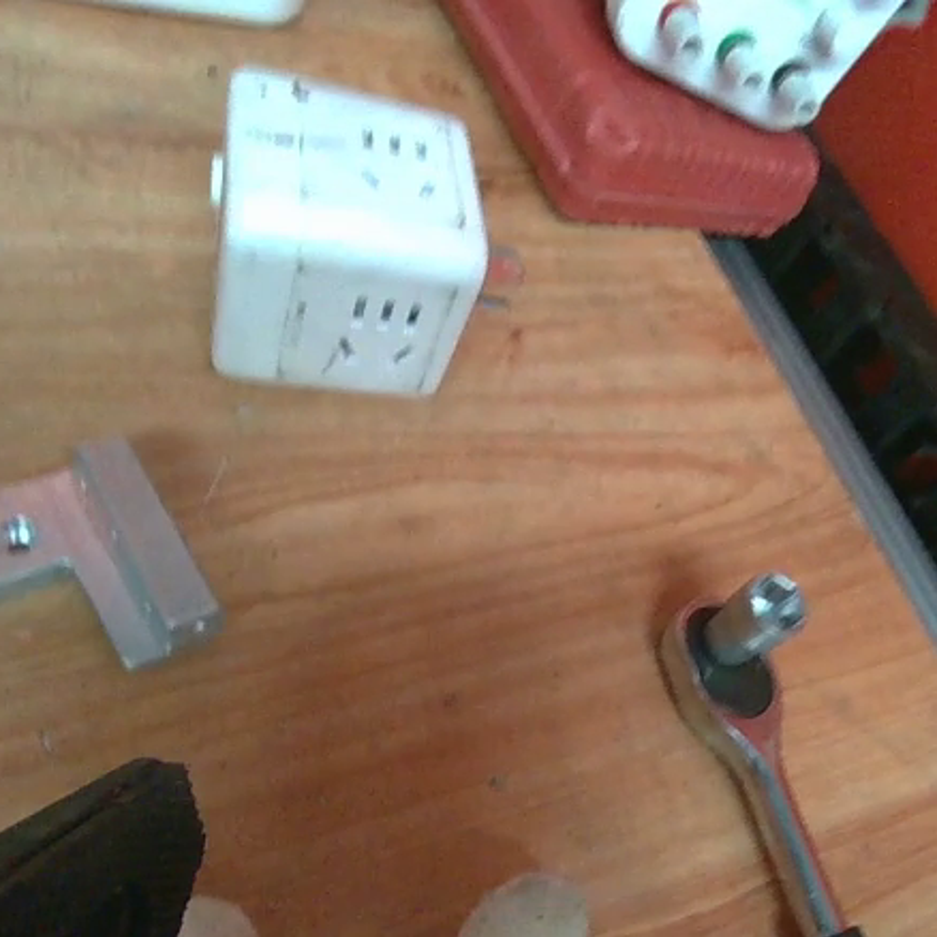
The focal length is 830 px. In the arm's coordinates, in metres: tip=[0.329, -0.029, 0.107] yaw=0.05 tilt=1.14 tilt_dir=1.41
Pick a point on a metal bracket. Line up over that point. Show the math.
Metal bracket: at (88, 523)
Spot straight below the gripper: (404, 922)
Offset right in the image ≈ -0.078 m
Offset up in the image ≈ 0.068 m
Image right, in the arm's axes = (cos(yaw), sin(yaw)) = (cos(0.05), sin(0.05)) = (0.999, 0.050)
Image up, in the arm's axes = (-sin(yaw), cos(yaw)) = (-0.050, 0.999)
Move = offset right × image right + offset up × image up = -0.078 × (0.999, 0.050) + 0.068 × (-0.050, 0.999) = (-0.081, 0.064) m
New position = tip + move = (0.329, -0.029) + (-0.081, 0.064) = (0.248, 0.035) m
Length of the move = √((-0.081)² + 0.064²) = 0.103 m
Lined up before the move (within 0.02 m)? 0.103 ≥ 0.02, so no
